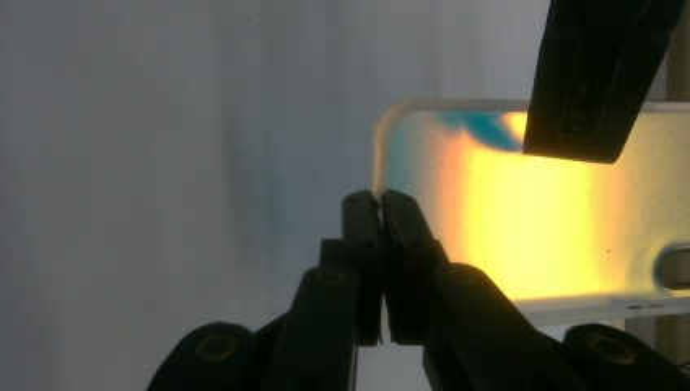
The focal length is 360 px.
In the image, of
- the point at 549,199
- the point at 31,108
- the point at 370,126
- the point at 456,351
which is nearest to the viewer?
the point at 456,351

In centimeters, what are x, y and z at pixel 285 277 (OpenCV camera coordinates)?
(-2.9, 4.1, 17.4)

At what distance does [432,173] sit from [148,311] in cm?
12.7

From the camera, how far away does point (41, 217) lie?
12.4cm

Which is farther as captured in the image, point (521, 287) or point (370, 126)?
point (370, 126)

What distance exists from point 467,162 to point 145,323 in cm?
14.6

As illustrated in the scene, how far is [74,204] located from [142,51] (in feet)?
0.206

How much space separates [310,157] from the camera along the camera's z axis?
6.94 inches

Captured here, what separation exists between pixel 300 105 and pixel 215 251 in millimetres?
79

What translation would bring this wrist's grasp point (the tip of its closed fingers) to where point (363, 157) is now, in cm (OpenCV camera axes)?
(0.2, -2.7, 8.1)

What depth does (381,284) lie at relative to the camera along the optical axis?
0.078 meters

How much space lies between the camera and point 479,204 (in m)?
0.145

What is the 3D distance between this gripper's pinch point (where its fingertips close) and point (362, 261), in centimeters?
3.5

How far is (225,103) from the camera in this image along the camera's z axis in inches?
6.02

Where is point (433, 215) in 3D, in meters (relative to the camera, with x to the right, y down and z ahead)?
(0.036, 0.008, 0.142)

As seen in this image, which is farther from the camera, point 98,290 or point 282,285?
point 282,285

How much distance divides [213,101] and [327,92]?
0.056 metres

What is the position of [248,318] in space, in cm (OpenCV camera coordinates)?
(-4.5, 5.8, 16.6)

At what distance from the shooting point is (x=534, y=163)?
0.478 feet

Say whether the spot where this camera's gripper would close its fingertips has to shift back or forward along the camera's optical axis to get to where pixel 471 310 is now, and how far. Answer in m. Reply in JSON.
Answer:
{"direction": "back", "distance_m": 0.050}

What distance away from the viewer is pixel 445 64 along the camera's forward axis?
0.722 feet

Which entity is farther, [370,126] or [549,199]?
[370,126]

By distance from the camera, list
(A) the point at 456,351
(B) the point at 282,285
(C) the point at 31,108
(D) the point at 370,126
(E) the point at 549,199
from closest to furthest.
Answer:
(A) the point at 456,351 → (C) the point at 31,108 → (E) the point at 549,199 → (B) the point at 282,285 → (D) the point at 370,126

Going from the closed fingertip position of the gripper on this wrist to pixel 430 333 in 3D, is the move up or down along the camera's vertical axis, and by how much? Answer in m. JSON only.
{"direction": "down", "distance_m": 0.022}

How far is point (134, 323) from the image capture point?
141mm

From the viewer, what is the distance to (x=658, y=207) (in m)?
0.156

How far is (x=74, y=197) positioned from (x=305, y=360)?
122 mm
